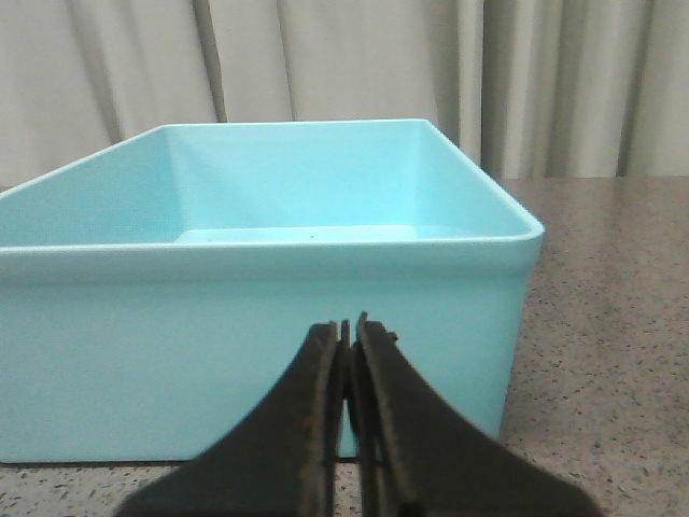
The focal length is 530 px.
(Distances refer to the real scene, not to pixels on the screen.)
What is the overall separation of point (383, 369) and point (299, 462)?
0.03 meters

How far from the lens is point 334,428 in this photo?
98 millimetres

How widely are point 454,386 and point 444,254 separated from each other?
0.06 meters

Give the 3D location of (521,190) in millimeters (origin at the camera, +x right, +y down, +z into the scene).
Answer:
(208, -53, 626)

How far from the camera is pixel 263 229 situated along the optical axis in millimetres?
501

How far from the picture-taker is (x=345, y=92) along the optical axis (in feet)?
2.15

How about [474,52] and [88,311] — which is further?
[474,52]

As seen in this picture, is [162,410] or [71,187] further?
[71,187]

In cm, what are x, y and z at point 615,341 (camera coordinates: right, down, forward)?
(15.5, 6.2, 30.6)

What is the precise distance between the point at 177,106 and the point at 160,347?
0.51 metres

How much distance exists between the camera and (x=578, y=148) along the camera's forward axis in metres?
0.68

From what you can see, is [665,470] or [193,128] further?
[193,128]

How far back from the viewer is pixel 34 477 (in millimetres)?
220

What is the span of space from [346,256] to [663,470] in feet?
0.52

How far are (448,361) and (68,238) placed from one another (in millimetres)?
229

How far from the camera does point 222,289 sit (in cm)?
18.7

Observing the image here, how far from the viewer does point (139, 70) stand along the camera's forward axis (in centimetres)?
65.5

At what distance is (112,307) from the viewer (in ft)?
0.62

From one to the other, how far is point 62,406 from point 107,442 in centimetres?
2.3

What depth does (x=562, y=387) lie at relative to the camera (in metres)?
0.27

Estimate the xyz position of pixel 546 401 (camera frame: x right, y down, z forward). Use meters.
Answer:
(0.097, 0.081, 0.257)

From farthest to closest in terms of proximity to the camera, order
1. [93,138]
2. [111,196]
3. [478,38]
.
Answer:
[93,138] → [478,38] → [111,196]

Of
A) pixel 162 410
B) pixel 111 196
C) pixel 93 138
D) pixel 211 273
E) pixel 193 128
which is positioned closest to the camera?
pixel 211 273
